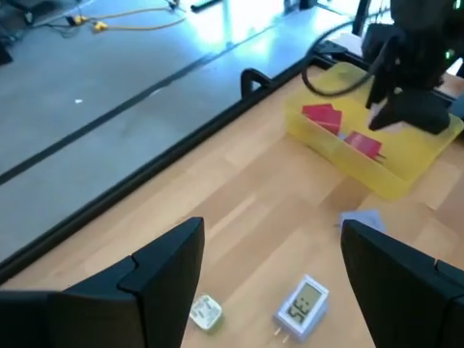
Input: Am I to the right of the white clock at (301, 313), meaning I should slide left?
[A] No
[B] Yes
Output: [A]
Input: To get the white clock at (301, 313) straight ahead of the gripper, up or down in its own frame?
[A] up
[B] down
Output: [B]
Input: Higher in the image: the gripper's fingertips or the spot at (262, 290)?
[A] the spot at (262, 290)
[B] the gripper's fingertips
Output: [B]
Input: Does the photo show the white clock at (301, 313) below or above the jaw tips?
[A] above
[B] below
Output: [B]
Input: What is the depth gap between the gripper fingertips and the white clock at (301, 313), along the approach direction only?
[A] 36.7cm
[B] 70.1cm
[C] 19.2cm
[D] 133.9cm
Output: [C]
